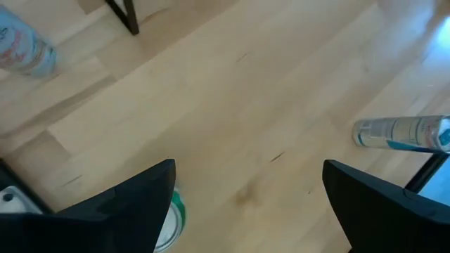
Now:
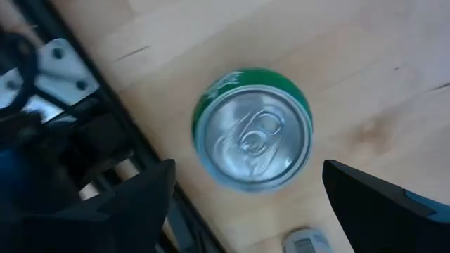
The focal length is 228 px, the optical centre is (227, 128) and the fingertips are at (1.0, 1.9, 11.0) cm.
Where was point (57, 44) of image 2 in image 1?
[7, 191]
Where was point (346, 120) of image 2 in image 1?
[228, 192]
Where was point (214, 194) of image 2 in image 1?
out of view
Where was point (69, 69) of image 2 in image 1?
[13, 207]
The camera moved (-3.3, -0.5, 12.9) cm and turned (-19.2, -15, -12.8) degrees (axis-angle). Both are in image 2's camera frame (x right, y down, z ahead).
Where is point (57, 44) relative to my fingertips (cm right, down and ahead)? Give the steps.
Same point in image 1: (7, 191)
Lens distortion: small
Without the rotation = (7, 191) rotated by (19.2, 15, 12.8) degrees = (102, 74)
Disparity in x = 102 - 57 = 45 px
Pixels from centre = 102 - 227 = -125 px
Depth = (focal length * move right - pixels from centre * move ahead) / disparity = (228 * (-3.3) - (-125) * 12.9) / 45 = (-752.4 - (-1612.5)) / 45 = 860.1 / 45 = 19.1 cm
Right of the camera: about -14.4 cm
Down from the camera: about -7.1 cm
From the fingertips = (right, down, depth) - fingertips = (-14.4, -7.1, 19.1) - (1.0, 1.9, 11.0) = (-15.4, -9.0, 8.1) cm
Between the fingers? no
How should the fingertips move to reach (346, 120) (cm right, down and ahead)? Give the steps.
Same point in image 1: (228, 192)
Lens distortion: small
Without the rotation = (228, 192) rotated by (19.2, 15, 12.8) degrees = (282, 120)
Disparity in x = 282 - 346 = -64 px
Pixels from centre = 282 - 227 = 55 px
Depth = (focal length * move right - pixels from centre * move ahead) / disparity = (228 * (-3.3) - 55 * 12.9) / (-64) = (-752.4 - 709.5) / (-64) = -1461.9 / (-64) = 22.8 cm
Right of the camera = (x - centre x) * depth / focal length = (346 - 227) * 22.8 / 228 = 11.9 cm
Down from the camera = (y - centre y) * depth / focal length = (120 - 128) * 22.8 / 228 = -0.8 cm
From the fingertips = (right, down, depth) - fingertips = (11.9, -0.8, 22.8) - (1.0, 1.9, 11.0) = (10.9, -2.7, 11.8) cm
Between the fingers? no
